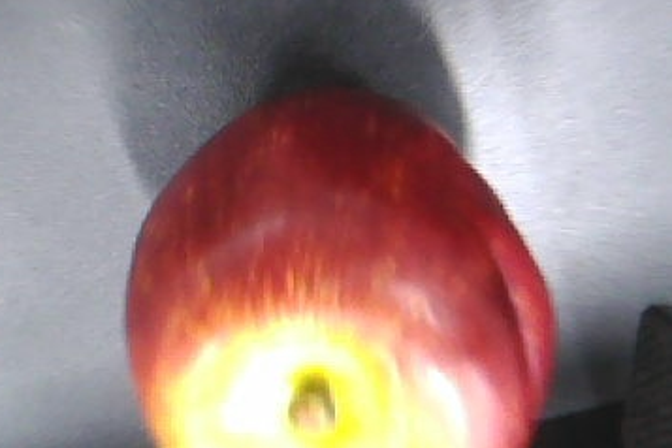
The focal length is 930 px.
(1) Approach-axis distance from fingertips to the red apple seen at [341, 319], please. A rough figure will do. Say it as you would aloud.
Solution: fourteen millimetres
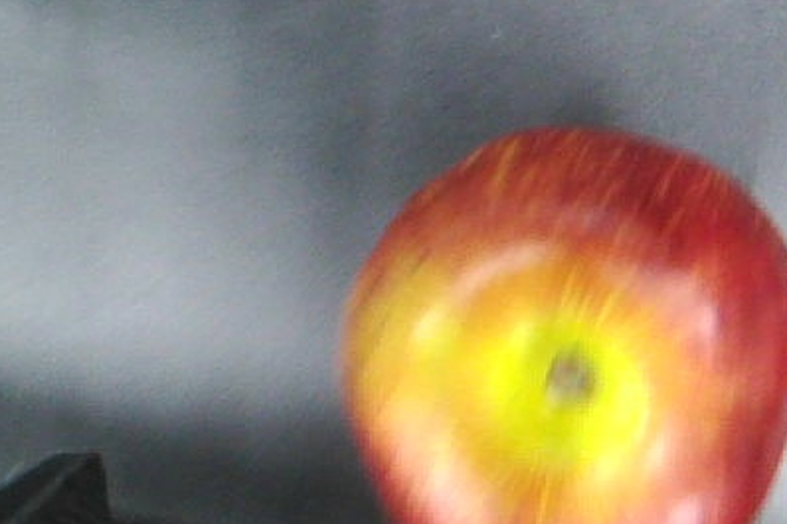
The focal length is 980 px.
(2) Approach-axis distance from fingertips to the apple seen at [576, 372], please. A rough figure will do. Say it as you would aloud.
Solution: sixteen millimetres
